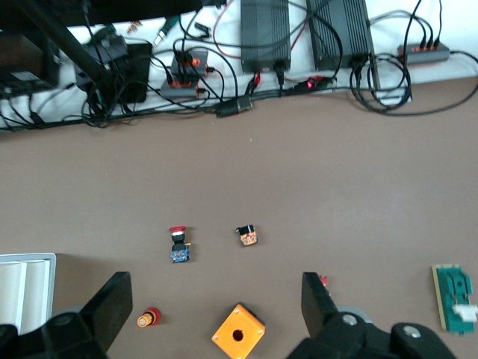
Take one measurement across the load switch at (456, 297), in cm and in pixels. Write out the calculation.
Physical span ≈ 12.6 cm
Endpoints: (451, 265), (462, 334)
Span in pixels = √((462 - 451)² + (334 - 265)²) = 70 px
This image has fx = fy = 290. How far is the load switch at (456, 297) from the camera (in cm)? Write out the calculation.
Distance = focal length × physical span / span in pixels = 290 × 12.6 / 70 = 52.2 cm
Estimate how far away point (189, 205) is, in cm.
68.5
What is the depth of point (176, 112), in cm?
73.8
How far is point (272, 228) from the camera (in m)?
0.651
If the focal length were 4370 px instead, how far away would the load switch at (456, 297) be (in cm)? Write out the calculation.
Distance = focal length × physical span / span in pixels = 4370 × 12.6 / 70 = 786.6 cm
